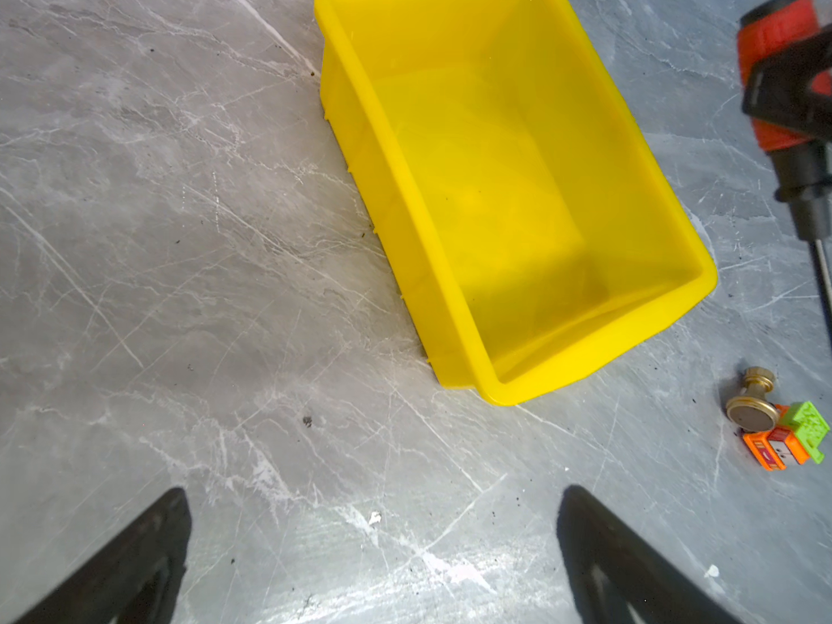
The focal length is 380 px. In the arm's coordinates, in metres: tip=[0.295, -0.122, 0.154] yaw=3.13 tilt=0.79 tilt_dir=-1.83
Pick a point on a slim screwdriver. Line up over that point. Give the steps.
Slim screwdriver: at (803, 186)
Going straight down, the gripper lands at: (321, 457)
Gap right in the image ≈ 0.148 m
Gap up in the image ≈ 0.092 m
Image right, in the arm's axes = (cos(yaw), sin(yaw)) = (cos(3.13), sin(3.13)) = (-1.000, 0.012)
Image up, in the arm's axes = (-sin(yaw), cos(yaw)) = (-0.012, -1.000)
Move = gap right × image right + gap up × image up = 0.148 × (-1.000, 0.012) + 0.092 × (-0.012, -1.000) = (-0.149, -0.090) m
New position = tip + move = (0.295, -0.122) + (-0.149, -0.090) = (0.146, -0.212) m
Distance to move = √((-0.149)² + (-0.090)²) = 0.174 m
Already lined up (within 0.02 m)? 0.174 ≥ 0.02, so no
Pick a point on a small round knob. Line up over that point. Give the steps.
Small round knob: at (751, 415)
Going straight down, the gripper lands at: (321, 457)
Gap right in the image ≈ 0.320 m
Gap up in the image ≈ 0.020 m
Image right, in the arm's axes = (cos(yaw), sin(yaw)) = (cos(3.13), sin(3.13)) = (-1.000, 0.012)
Image up, in the arm's axes = (-sin(yaw), cos(yaw)) = (-0.012, -1.000)
Move = gap right × image right + gap up × image up = 0.320 × (-1.000, 0.012) + 0.020 × (-0.012, -1.000) = (-0.320, -0.016) m
New position = tip + move = (0.295, -0.122) + (-0.320, -0.016) = (-0.025, -0.138) m
Distance to move = √((-0.320)² + (-0.016)²) = 0.320 m
Already lined up (within 0.02 m)? 0.320 ≥ 0.02, so no
